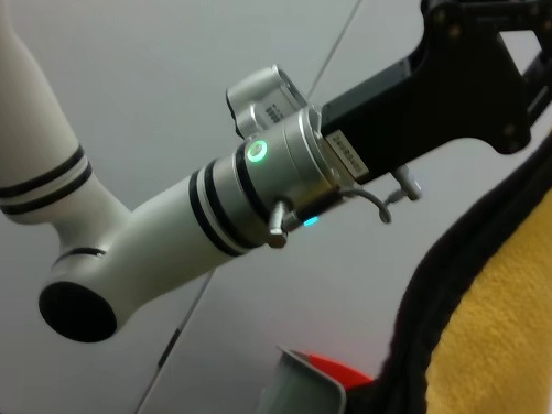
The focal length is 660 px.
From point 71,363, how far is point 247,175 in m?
0.353

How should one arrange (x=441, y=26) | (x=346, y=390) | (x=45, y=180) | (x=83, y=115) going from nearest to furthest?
1. (x=441, y=26)
2. (x=45, y=180)
3. (x=346, y=390)
4. (x=83, y=115)

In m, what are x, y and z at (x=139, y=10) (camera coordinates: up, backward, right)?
(0.184, -0.629, -0.128)

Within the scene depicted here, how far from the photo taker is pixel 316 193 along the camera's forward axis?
0.347 meters

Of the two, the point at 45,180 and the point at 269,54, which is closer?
the point at 45,180

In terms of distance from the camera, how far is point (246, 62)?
2.149 feet

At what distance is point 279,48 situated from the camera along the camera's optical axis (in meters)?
0.662

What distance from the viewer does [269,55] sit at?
660 mm

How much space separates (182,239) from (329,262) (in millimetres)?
331

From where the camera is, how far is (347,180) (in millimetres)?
345

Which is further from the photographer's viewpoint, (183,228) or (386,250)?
(386,250)

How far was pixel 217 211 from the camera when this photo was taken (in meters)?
0.366

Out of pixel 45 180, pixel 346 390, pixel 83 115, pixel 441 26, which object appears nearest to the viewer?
pixel 441 26

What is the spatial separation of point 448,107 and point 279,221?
0.102 m

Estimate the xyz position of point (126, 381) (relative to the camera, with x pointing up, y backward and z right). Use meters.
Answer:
(-0.164, -0.629, -0.141)

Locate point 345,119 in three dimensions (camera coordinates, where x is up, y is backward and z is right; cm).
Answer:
(4.3, -32.6, 3.4)

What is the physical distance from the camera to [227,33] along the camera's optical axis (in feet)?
2.130

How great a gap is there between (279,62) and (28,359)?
366 millimetres

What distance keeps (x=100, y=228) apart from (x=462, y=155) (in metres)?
0.458

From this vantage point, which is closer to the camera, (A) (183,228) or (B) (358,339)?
(A) (183,228)

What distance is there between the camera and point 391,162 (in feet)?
1.110

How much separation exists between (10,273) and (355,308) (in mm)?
339

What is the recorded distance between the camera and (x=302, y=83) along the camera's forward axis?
2.196 feet
